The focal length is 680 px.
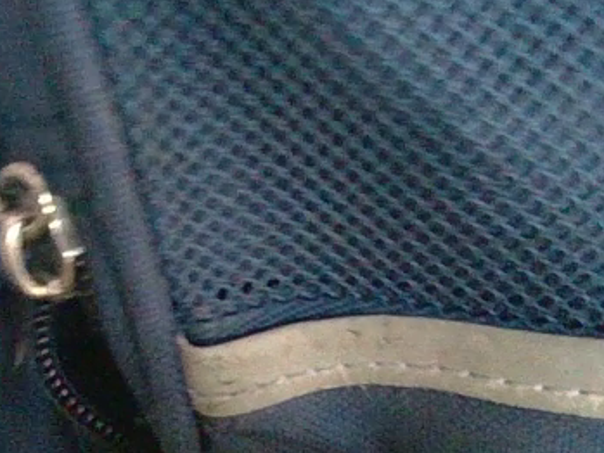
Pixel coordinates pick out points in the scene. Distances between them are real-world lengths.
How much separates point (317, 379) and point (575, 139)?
0.039 m

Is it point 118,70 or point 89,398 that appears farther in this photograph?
point 89,398

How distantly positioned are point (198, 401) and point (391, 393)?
0.023 metres

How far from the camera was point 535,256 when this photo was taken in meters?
0.073

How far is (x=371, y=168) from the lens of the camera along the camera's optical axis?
0.075m

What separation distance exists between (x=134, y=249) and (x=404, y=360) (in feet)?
0.111

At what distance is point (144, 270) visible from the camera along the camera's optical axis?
76 millimetres

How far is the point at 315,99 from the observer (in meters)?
0.074

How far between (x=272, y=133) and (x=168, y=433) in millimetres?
38

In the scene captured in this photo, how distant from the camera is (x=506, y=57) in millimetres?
72

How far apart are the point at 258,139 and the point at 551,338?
4.0 centimetres

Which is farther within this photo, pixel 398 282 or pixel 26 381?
pixel 26 381

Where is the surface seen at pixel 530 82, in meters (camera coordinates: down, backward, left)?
(-0.015, -0.072, -0.024)

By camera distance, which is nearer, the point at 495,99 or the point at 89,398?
the point at 495,99

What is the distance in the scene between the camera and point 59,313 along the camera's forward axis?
9.5cm

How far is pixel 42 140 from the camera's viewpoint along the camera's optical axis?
91mm

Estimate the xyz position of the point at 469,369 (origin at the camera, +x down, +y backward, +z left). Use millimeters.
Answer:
(16, -79, -19)

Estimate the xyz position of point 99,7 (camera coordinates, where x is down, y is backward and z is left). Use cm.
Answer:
(-2.3, -7.0, 2.1)

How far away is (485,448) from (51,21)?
0.224ft

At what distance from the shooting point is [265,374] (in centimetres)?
7.8

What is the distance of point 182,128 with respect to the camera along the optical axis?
0.245 ft
